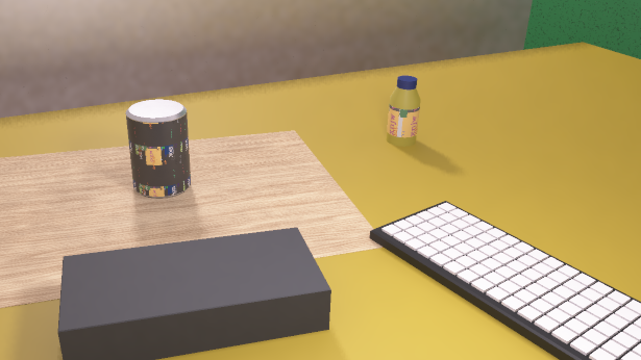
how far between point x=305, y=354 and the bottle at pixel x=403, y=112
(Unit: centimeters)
50.4 centimetres

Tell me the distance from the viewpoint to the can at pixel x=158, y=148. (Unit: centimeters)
79.6 centimetres

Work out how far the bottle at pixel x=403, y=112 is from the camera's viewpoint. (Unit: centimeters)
99.0 centimetres

